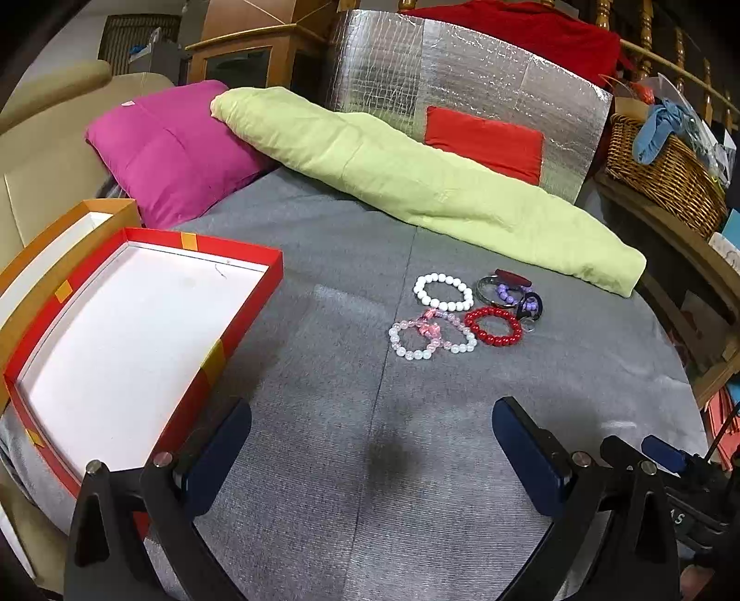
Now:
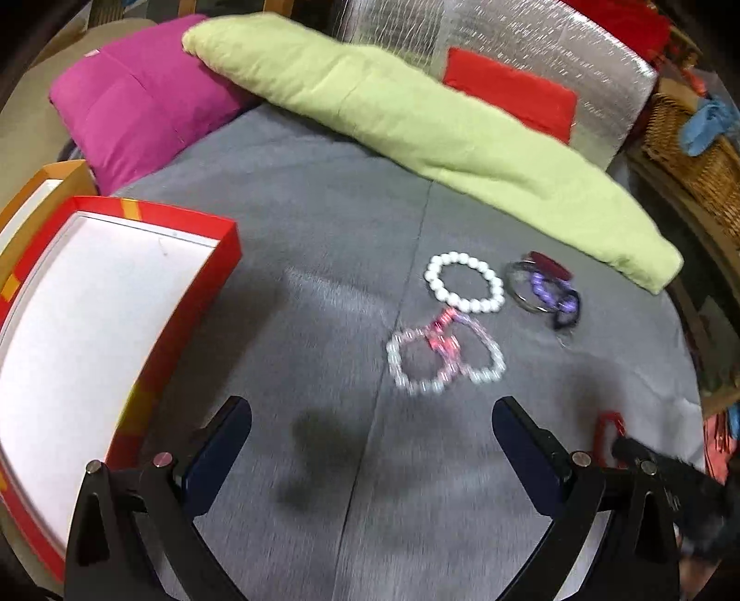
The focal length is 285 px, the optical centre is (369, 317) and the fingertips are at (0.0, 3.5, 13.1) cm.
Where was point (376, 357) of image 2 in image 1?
[382, 339]
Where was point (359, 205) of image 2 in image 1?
[362, 245]
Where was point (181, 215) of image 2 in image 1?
[235, 246]
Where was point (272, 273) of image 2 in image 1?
[305, 289]
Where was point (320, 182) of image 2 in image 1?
[331, 230]
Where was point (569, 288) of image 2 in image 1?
[529, 291]
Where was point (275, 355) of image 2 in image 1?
[308, 342]
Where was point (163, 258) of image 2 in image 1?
[220, 278]
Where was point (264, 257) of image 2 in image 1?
[296, 280]
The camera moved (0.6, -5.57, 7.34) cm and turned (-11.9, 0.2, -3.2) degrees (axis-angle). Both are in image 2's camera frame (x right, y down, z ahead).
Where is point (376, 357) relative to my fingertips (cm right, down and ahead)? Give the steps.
Same point in image 1: (382, 339)
Lens distortion: small
Corrected for the turn = (382, 339) rotated by (11.9, -0.2, 3.2) degrees = (381, 280)
Disparity in y = 280 - 357 = -77 px
Pixels from centre = 280 - 317 = -37 px
Depth = (focal length * move down - pixels from centre * move ahead) / disparity = (285 * (-5.57) - (-37) * 7.34) / (-77) = (-1587.45 - (-271.58)) / (-77) = -1315.87 / (-77) = 17.1 cm
Right of the camera = (x - centre x) * depth / focal length = (376 - 369) * 17.1 / 285 = 0.4 cm
Down from the camera = (y - centre y) * depth / focal length = (357 - 317) * 17.1 / 285 = 2.4 cm
Offset = (right, down, depth) - fingertips = (0.4, 2.4, 17.1) - (0.0, 3.5, 13.1) = (0.4, -1.1, 4.0) cm
Would the fingertips close on that exact spot? no
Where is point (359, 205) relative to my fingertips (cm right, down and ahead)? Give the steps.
Same point in image 1: (362, 245)
Lens distortion: too large to triangulate
Estimated depth: about 24.9 cm
Right of the camera: about -0.9 cm
Down from the camera: about -10.4 cm
Offset = (right, down, depth) - fingertips = (-0.9, -10.4, 24.9) - (0.0, 3.5, 13.1) = (-0.9, -13.9, 11.8) cm
Would the fingertips close on that exact spot? no
